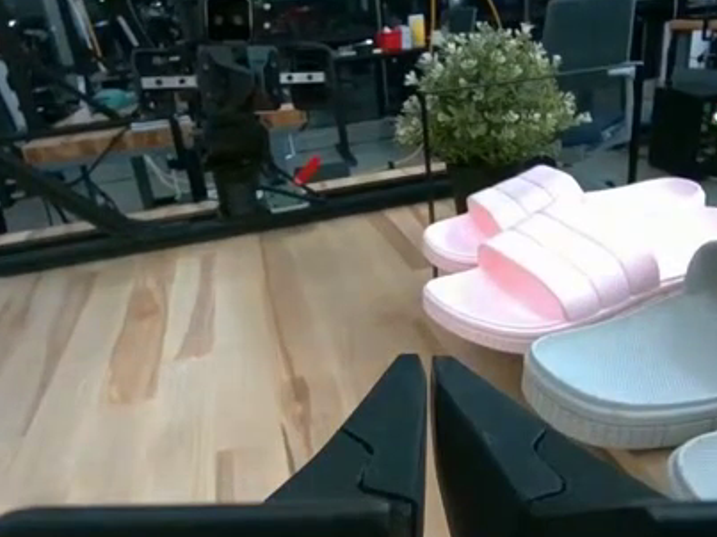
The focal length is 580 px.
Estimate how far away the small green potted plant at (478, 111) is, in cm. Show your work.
True size: about 14.6 cm
Endpoints: (430, 135), (553, 75)
Apparent size = sqrt((553 - 430)^2 + (135 - 75)^2) = 137 px
Depth = focal length * true size / apparent size = 580 * 14.6 / 137 = 61.8 cm
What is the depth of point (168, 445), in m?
0.384
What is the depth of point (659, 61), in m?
4.567
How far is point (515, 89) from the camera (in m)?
0.592
